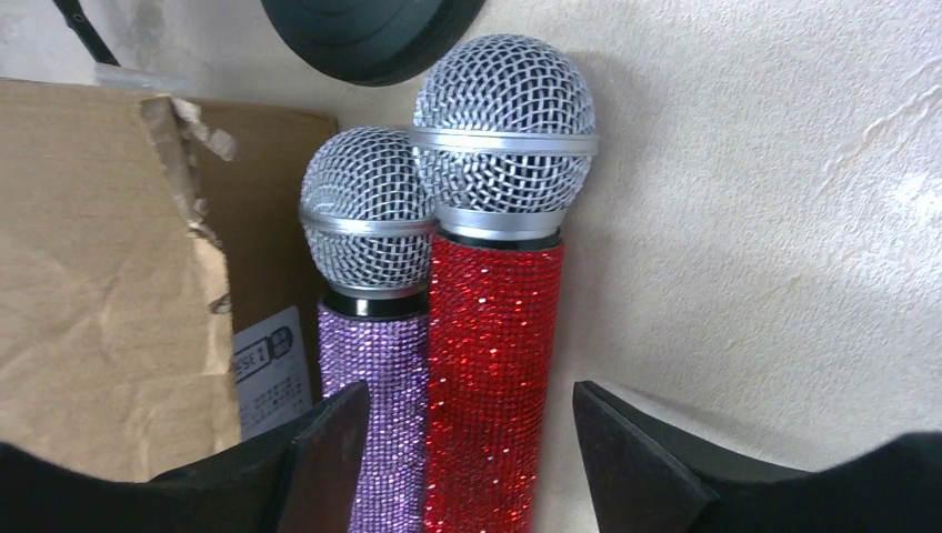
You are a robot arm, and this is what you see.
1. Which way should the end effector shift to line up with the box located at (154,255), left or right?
Relative to my fingers, the box located at (154,255) is on my left.
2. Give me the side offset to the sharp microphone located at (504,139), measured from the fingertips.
The lateral offset of the sharp microphone located at (504,139) from the gripper fingertips is 0.3 inches right.
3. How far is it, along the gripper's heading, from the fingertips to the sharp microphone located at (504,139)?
To be level with the sharp microphone located at (504,139), the gripper must still advance 0.7 inches.
